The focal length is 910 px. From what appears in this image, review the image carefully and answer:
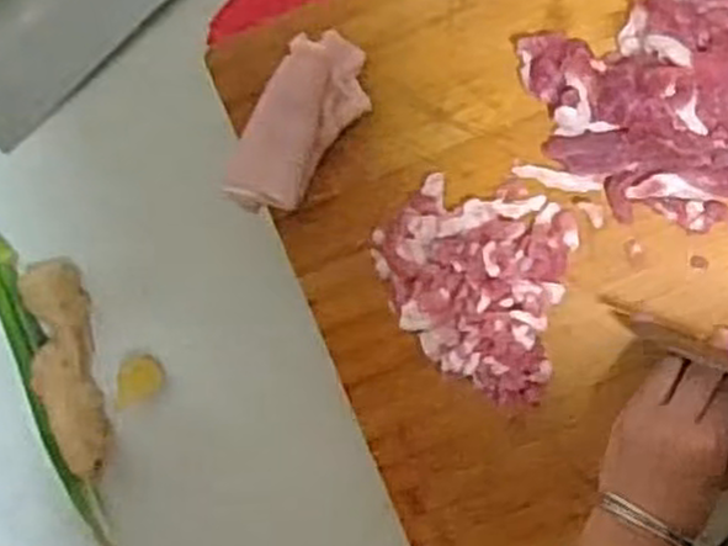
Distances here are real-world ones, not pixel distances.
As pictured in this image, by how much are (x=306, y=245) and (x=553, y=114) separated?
0.173 meters

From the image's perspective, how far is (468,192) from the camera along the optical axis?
1.865 ft

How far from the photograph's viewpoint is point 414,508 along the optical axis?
584mm

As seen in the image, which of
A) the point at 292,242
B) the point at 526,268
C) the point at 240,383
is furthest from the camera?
the point at 240,383

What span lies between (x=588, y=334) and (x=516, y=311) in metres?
0.050

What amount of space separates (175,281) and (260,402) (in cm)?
9.7

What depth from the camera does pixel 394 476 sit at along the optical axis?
0.590 metres

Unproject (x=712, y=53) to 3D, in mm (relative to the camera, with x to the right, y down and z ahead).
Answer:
(190, -123, 478)

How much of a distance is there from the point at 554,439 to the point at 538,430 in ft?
0.038

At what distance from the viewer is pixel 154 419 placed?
2.191 feet

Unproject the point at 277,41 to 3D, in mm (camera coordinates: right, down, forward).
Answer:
(-44, -138, 594)

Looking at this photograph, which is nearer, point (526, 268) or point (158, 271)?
point (526, 268)

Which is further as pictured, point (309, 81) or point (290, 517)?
point (290, 517)

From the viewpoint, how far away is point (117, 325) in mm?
677

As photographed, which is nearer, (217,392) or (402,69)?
(402,69)

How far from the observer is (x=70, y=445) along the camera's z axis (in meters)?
0.657

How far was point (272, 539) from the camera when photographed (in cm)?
65.4

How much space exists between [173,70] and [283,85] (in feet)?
0.399

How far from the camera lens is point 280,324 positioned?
65.6 cm

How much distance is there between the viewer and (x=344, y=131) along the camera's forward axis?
579mm

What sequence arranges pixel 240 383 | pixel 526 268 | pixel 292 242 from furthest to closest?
pixel 240 383, pixel 292 242, pixel 526 268

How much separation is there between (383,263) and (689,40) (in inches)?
8.75

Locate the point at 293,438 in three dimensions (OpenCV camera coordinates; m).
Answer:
(-0.042, 0.113, 0.655)
